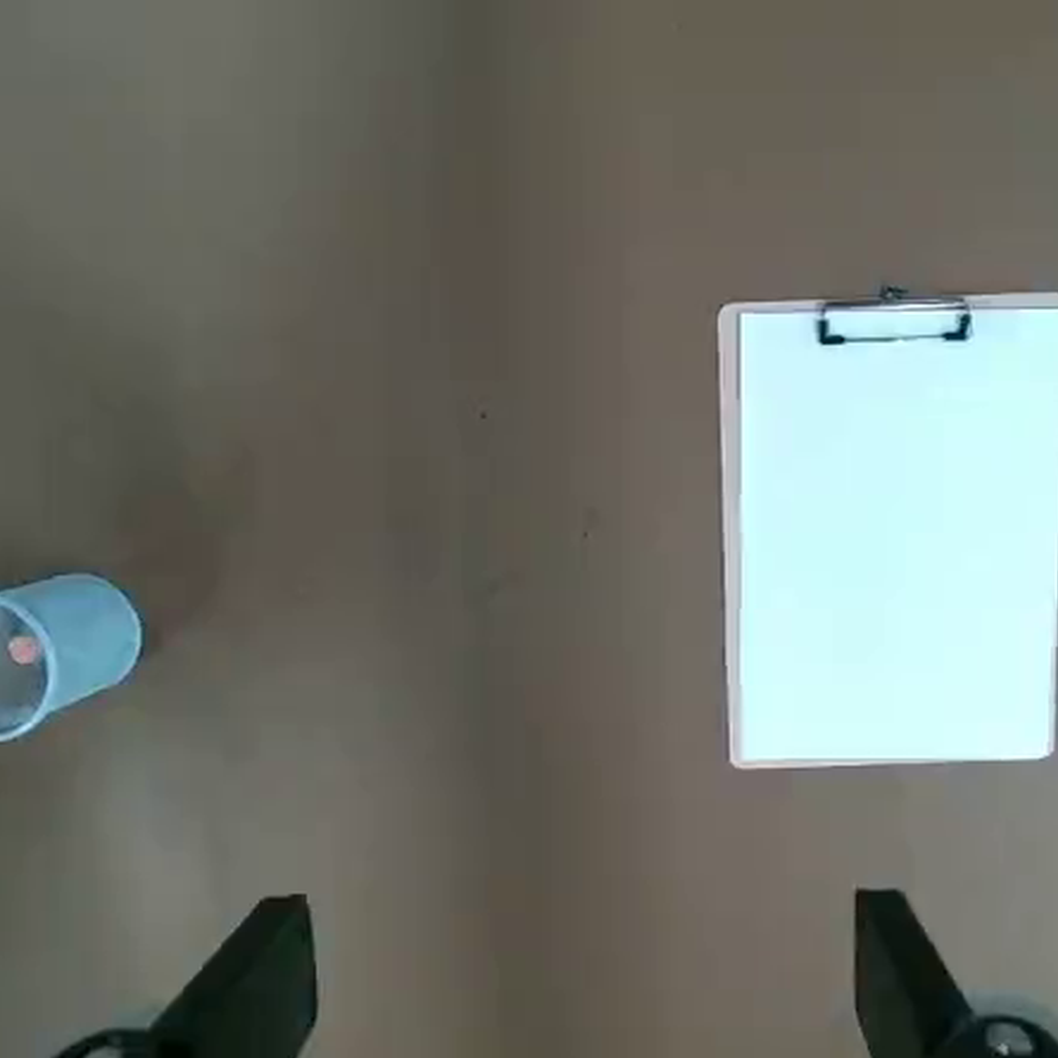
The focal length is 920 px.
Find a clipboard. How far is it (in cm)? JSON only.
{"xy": [895, 417], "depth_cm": 59.5}
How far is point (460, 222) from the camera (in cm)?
58.1
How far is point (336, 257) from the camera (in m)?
0.585
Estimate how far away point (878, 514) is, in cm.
60.5
